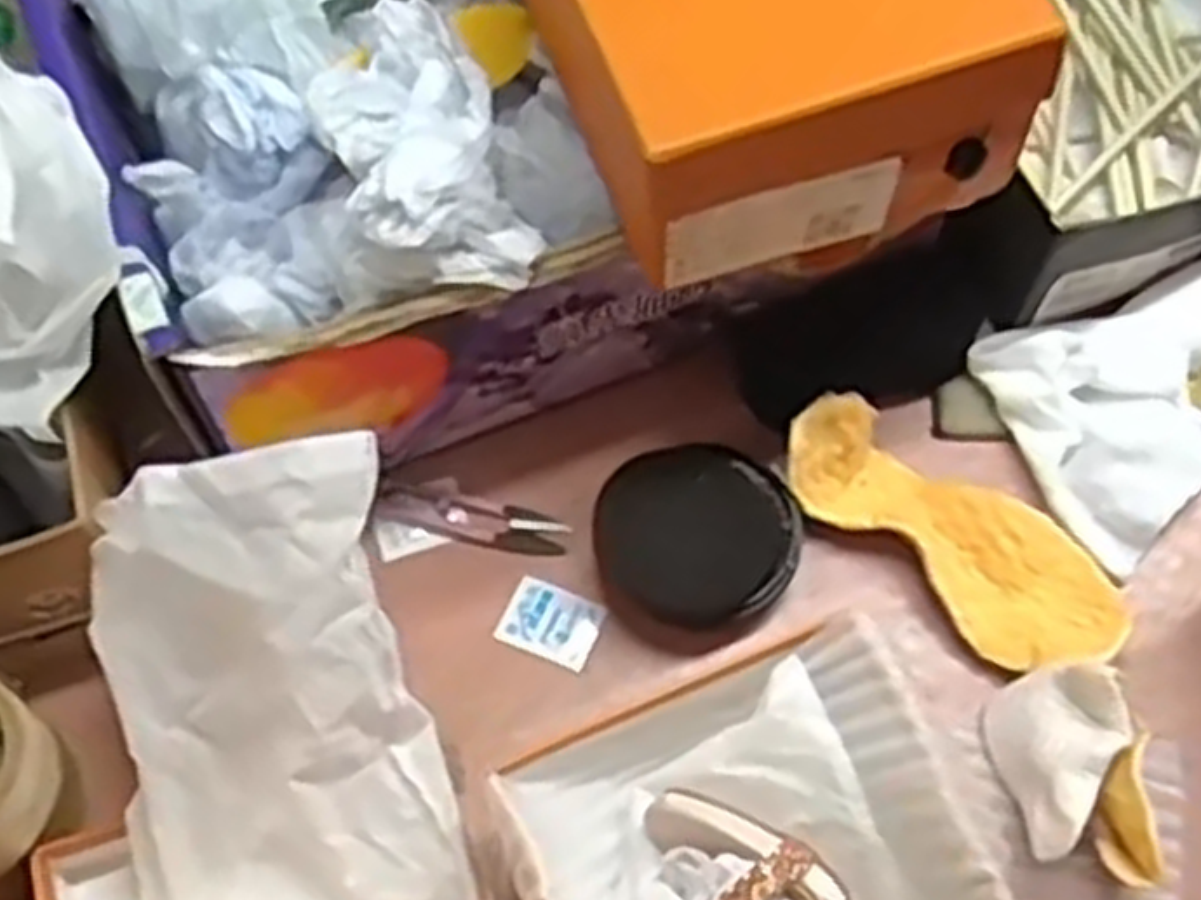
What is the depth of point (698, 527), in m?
0.658
